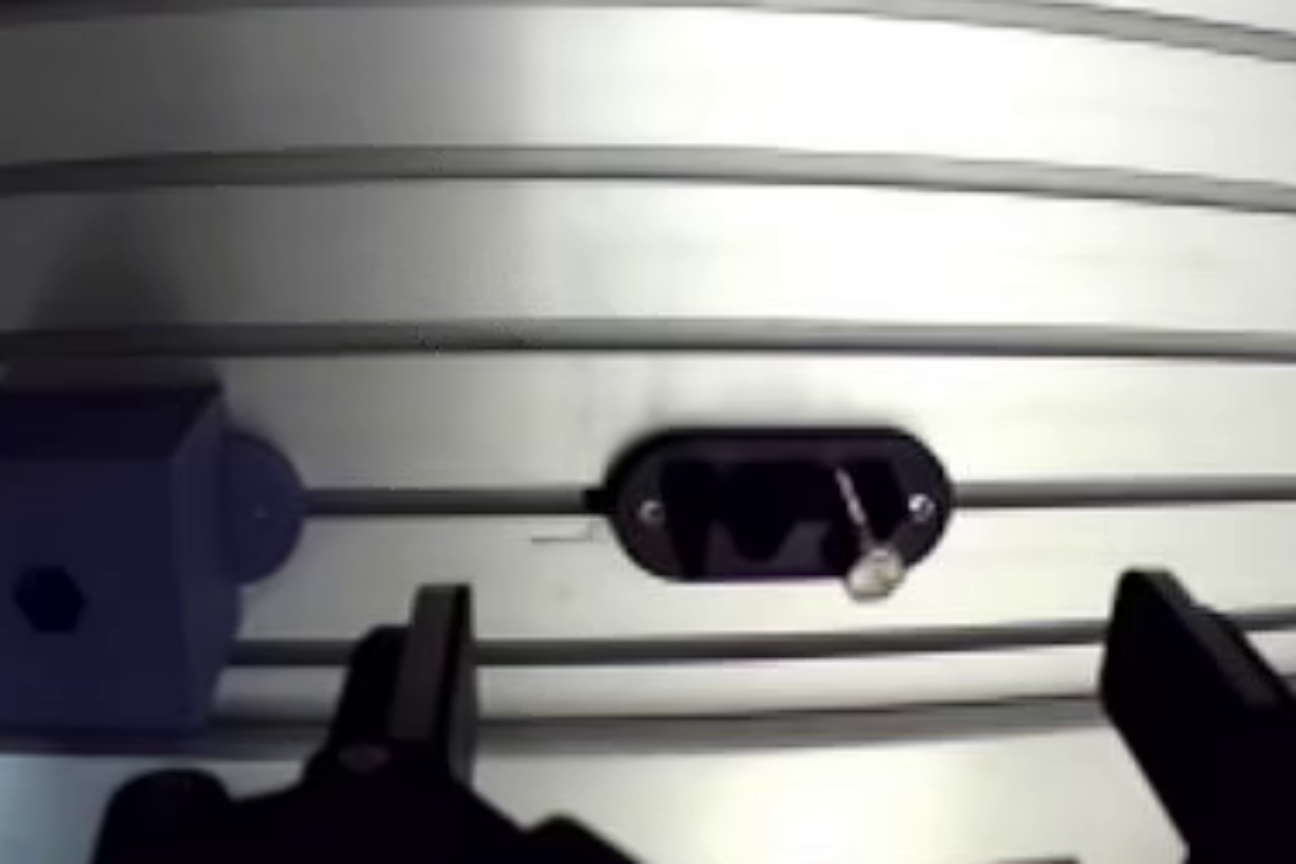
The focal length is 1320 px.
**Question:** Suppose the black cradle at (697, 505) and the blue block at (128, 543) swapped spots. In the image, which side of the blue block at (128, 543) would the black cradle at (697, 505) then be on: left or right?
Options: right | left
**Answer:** left

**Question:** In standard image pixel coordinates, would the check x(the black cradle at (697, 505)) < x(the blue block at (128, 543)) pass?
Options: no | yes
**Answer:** no

